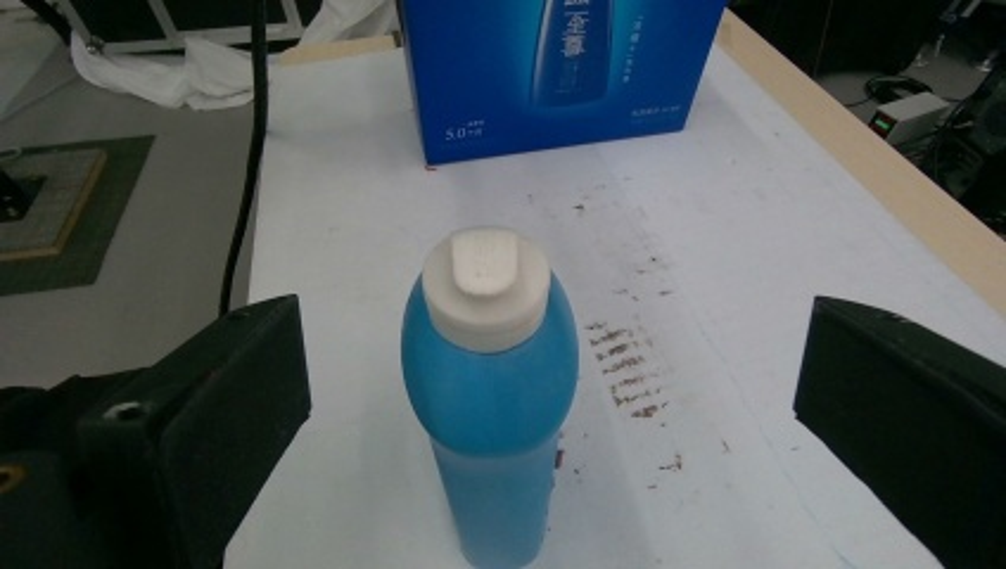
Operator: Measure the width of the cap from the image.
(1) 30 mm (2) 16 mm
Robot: 1
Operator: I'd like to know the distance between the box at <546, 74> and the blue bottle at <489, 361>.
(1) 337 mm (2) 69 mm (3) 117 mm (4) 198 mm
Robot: 1
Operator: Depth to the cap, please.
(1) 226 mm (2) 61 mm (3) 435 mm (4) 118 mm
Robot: 4
